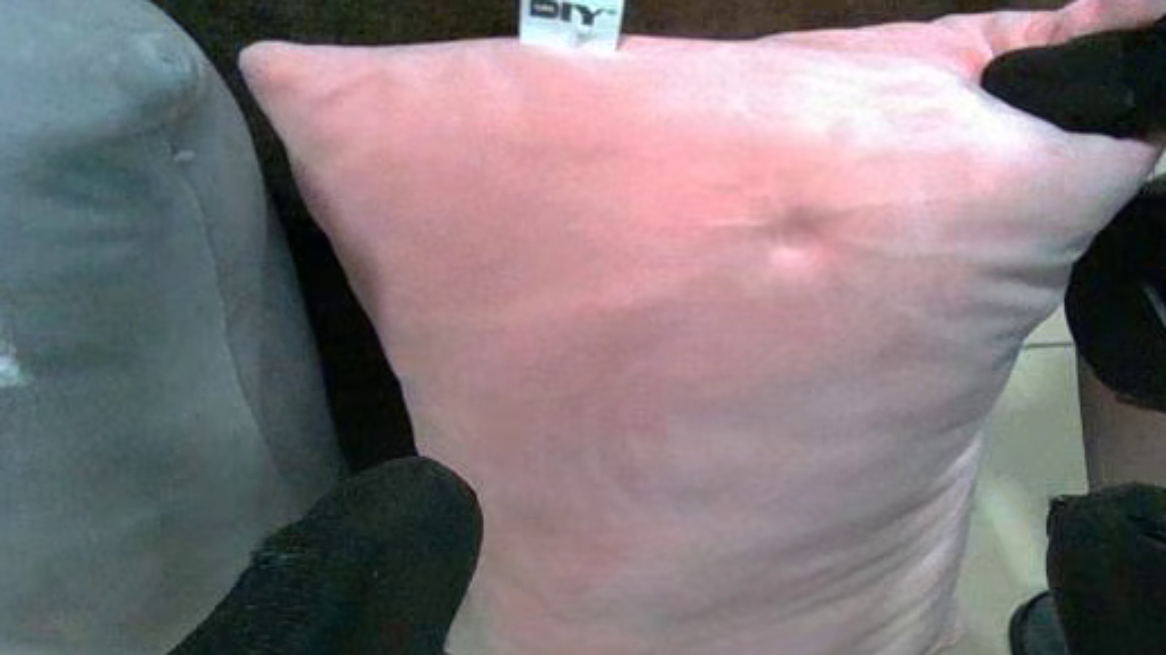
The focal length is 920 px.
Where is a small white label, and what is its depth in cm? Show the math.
Location: (568, 14)
Endpoints: (519, 11), (620, 26)
Span in pixels = √((620 − 519)² + (26 − 11)²) = 102 px
Real span ≈ 3.1 cm
Depth = focal length × real span ÷ span in pixels = 920 × 3.1 ÷ 102 = 28.0 cm
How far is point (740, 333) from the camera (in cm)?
29.8
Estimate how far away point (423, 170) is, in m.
0.273
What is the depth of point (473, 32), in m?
0.315
